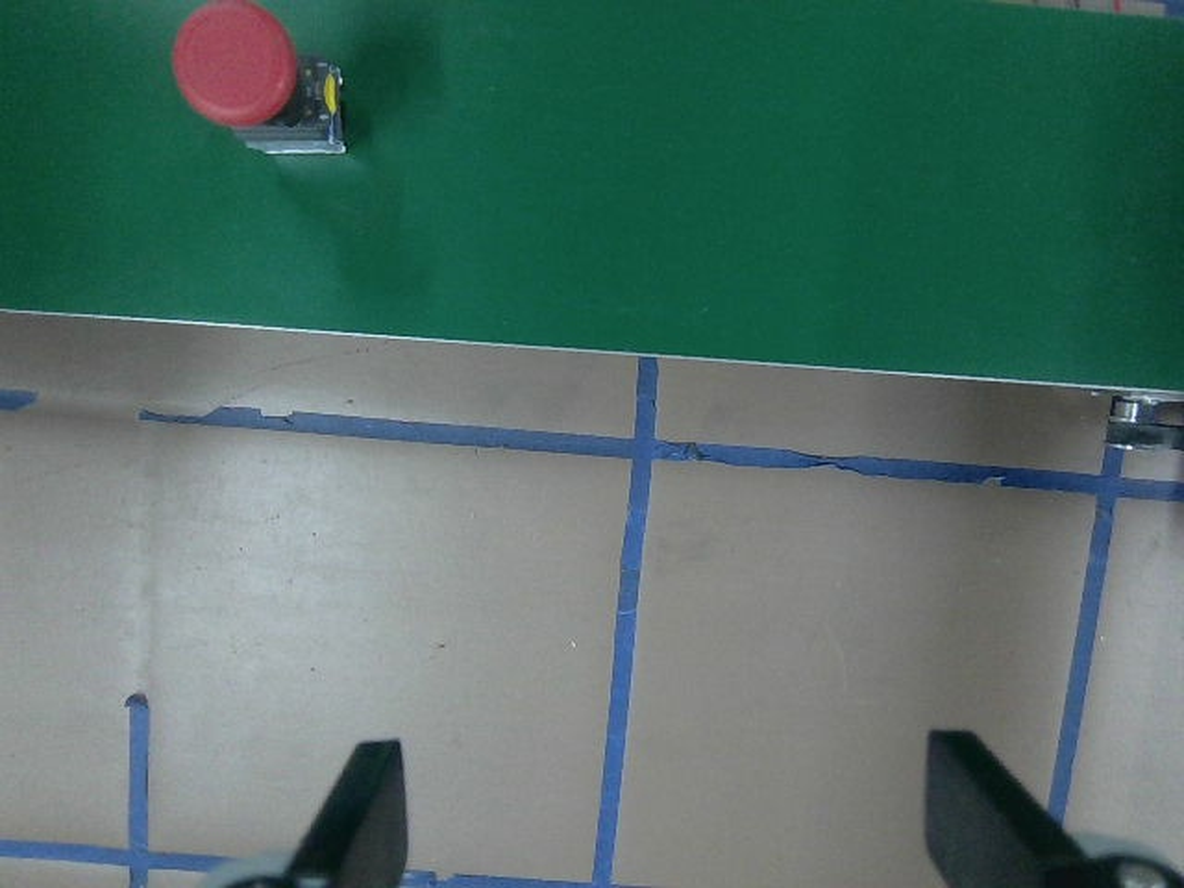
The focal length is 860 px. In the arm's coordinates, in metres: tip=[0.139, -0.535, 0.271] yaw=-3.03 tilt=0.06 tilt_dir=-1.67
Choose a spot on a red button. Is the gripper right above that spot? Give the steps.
Red button: at (235, 63)
Where the gripper would land: (615, 530)
Error right in the picture ≈ -0.126 m
Error up in the picture ≈ 0.182 m
Picture right, in the arm's axes = (cos(yaw), sin(yaw)) = (cos(-3.03), sin(-3.03)) = (-0.994, -0.111)
Picture up, in the arm's axes = (-sin(yaw), cos(yaw)) = (0.111, -0.994)
Move = error right × picture right + error up × picture up = -0.126 × (-0.994, -0.111) + 0.182 × (0.111, -0.994) = (0.145, -0.167) m
Target = tip + move = (0.139, -0.535) + (0.145, -0.167) = (0.284, -0.702) m
Length of the move = √(0.145² + (-0.167)²) = 0.221 m
Lined up (within 0.02 m)? 0.221 ≥ 0.02, so no
